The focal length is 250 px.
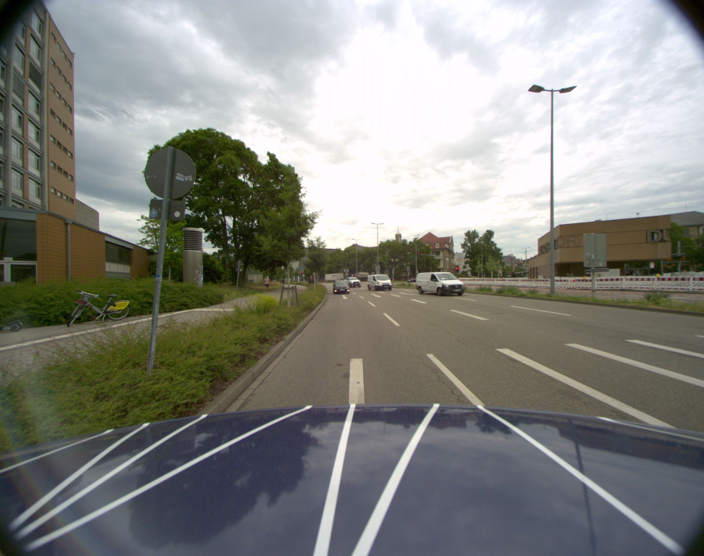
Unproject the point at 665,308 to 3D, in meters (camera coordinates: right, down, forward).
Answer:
(12.24, 1.08, 9.69)

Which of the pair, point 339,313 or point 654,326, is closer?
point 654,326

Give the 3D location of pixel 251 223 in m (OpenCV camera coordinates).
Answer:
(-10.56, -5.89, 25.65)

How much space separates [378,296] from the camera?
21.6m

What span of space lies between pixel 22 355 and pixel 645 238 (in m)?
45.1

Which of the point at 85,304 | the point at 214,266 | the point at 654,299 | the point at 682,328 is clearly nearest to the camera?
the point at 682,328

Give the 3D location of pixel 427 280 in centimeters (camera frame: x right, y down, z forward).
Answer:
(631, 0, 2099)

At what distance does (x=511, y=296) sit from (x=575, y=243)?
2210cm

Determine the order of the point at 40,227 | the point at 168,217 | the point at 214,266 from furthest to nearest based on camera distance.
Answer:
the point at 214,266
the point at 40,227
the point at 168,217

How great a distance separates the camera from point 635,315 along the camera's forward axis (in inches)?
340

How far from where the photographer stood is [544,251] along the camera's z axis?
38.6 metres

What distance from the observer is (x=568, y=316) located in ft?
29.6

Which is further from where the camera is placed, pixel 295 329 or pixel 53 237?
pixel 53 237

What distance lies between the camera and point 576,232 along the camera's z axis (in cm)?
2974

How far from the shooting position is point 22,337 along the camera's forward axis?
687 centimetres

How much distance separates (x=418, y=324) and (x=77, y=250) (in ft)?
67.8

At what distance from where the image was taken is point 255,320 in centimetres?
695

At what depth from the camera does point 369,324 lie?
9.11m

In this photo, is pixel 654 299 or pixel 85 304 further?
pixel 654 299

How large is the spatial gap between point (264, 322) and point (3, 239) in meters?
18.9

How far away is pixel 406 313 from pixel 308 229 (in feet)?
19.0

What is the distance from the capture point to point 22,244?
49.7 ft

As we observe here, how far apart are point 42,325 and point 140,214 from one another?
909 cm
